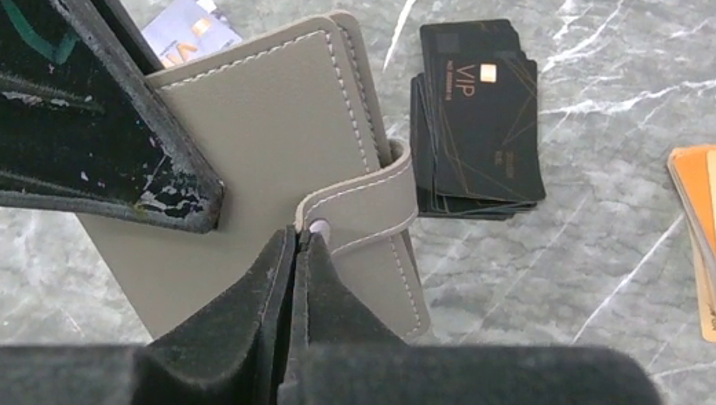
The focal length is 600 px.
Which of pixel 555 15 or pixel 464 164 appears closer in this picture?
pixel 464 164

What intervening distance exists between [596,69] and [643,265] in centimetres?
11.5

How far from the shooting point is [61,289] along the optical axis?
32.3 centimetres

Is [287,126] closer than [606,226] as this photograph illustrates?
Yes

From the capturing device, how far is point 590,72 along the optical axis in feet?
1.164

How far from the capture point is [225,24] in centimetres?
35.5

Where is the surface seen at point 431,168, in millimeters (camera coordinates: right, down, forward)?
(40, -19, 335)

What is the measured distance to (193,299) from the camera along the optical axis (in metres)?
0.155

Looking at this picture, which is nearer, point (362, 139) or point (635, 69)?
point (362, 139)

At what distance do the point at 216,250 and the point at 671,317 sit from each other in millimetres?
261

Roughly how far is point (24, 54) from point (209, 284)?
0.070m

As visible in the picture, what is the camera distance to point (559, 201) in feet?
1.095

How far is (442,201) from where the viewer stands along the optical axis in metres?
0.330

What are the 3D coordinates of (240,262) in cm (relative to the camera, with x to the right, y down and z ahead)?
(-3.0, 1.5, 15.1)

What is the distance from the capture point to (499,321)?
31.7 centimetres

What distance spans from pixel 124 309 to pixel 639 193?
287 mm

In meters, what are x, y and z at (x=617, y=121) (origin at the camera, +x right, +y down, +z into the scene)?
(0.147, -0.046, 0.346)

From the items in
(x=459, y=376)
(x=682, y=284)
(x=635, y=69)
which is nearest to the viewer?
(x=459, y=376)

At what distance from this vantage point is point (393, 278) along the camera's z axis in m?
0.161

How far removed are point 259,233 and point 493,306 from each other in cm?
20.1

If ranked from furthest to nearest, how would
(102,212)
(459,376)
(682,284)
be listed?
1. (682,284)
2. (102,212)
3. (459,376)

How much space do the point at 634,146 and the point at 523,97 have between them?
0.067m

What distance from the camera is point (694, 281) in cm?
32.2
